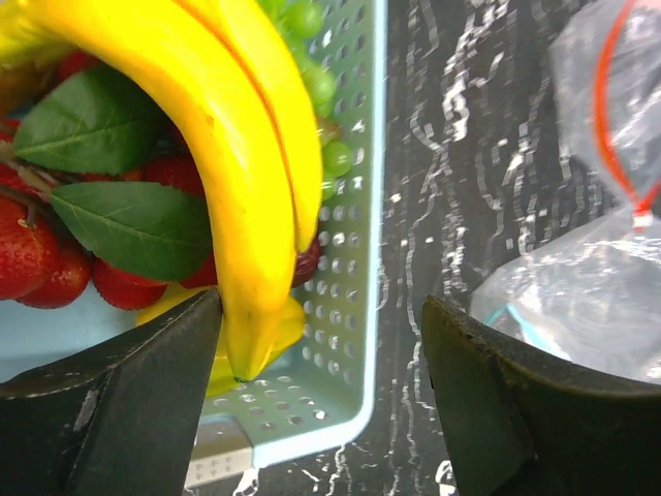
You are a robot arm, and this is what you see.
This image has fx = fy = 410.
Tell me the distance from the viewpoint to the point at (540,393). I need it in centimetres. From the lens, the point at (540,393) is about 6.6 cm away.
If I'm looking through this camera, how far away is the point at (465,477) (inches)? From the lens, the point at (465,477) is about 4.0 in away.
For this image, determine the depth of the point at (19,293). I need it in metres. The range from the camera to the point at (19,293) is 0.158 m.
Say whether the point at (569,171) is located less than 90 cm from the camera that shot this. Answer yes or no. yes
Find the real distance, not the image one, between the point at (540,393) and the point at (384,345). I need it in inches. Between the point at (540,393) and the point at (384,345), the distance is 10.2 in.
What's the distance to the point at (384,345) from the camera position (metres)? From the viewpoint of this photo, the point at (384,345) is 0.319 m away.
